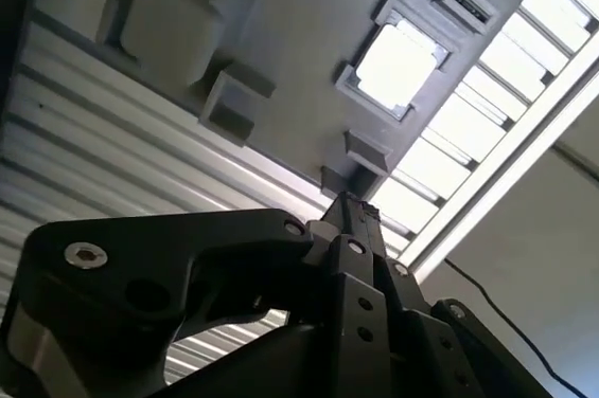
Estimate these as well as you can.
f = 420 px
the cpu at pixel (399, 62) measured width: 4.3 centimeters.
